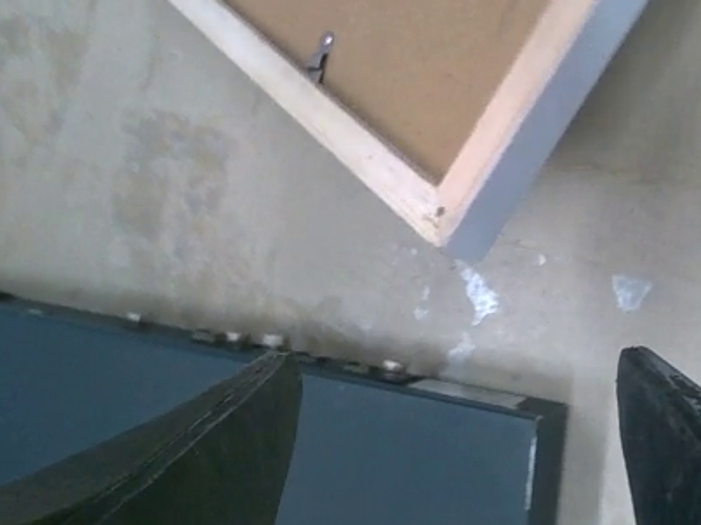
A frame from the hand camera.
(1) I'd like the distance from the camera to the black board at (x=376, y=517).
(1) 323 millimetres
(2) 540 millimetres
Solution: 1
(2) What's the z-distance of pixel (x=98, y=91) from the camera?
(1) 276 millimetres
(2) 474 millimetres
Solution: 2
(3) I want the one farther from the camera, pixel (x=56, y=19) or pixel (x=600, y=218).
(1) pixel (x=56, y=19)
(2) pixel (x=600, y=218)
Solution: 1
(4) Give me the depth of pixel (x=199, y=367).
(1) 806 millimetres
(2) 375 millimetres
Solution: 2
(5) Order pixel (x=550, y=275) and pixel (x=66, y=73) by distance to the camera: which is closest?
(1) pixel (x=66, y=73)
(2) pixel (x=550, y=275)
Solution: 2
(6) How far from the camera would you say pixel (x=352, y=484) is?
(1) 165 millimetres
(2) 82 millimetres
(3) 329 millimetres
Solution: 3
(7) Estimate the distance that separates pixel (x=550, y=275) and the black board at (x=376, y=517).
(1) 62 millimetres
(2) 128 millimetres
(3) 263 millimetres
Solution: 2
